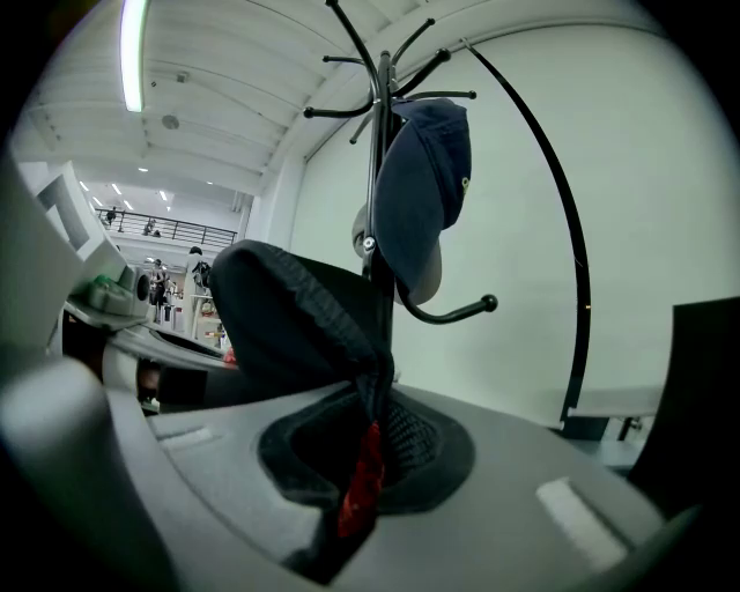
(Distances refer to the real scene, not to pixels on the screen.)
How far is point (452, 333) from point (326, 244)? approximately 85.0 centimetres
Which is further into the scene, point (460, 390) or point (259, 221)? point (259, 221)
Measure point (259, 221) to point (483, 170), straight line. approximately 239.9 centimetres
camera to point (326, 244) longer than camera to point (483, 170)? yes
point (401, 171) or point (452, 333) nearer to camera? point (401, 171)
